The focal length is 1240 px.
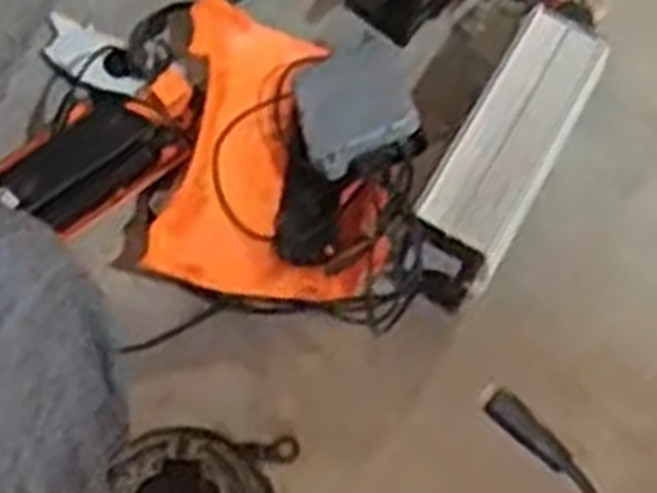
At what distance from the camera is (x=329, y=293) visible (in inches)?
36.25

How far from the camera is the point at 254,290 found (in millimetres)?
932

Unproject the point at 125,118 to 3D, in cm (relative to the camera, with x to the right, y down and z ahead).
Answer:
(-15.3, -9.6, 93.0)

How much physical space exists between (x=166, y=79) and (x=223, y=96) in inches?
2.07

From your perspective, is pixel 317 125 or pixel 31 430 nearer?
pixel 31 430

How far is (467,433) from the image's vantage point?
3.045ft

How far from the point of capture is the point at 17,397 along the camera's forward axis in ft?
1.251

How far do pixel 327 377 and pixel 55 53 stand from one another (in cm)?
35.8

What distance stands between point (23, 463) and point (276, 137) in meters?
0.615

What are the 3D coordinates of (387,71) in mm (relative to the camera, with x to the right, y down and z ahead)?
(45, -134, 935)

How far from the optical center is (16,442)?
382 mm

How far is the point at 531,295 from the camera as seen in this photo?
0.953m

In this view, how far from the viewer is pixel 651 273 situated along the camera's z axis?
0.978 metres

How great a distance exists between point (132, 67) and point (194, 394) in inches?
10.58

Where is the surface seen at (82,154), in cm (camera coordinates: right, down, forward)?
(-18.4, -6.9, 92.6)

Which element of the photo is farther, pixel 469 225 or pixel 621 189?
pixel 621 189

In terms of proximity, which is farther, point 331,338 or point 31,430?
point 331,338

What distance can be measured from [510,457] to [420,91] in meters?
0.316

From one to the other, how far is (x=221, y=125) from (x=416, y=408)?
0.264 meters

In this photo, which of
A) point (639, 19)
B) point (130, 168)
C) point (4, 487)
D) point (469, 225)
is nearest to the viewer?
point (4, 487)

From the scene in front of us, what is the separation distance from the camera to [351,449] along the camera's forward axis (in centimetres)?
91.0

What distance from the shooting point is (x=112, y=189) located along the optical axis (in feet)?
3.103

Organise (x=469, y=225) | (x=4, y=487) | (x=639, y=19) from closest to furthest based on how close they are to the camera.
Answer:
(x=4, y=487), (x=469, y=225), (x=639, y=19)
